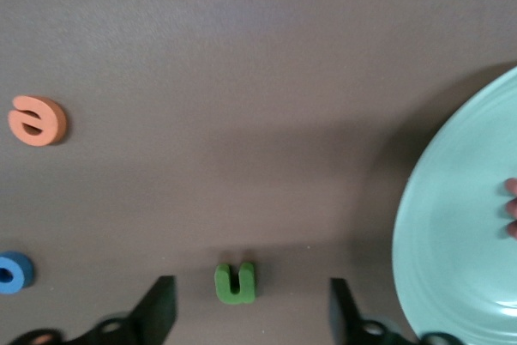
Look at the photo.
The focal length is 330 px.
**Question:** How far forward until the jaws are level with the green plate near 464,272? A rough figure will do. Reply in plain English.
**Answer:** The along-axis distance from the fingertips to the green plate near 464,272 works out to 3 centimeters.

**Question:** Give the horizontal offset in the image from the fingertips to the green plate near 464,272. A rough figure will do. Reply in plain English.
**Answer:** I need to move sideways to line up with the green plate near 464,272, and the move is 12 centimeters to the right.

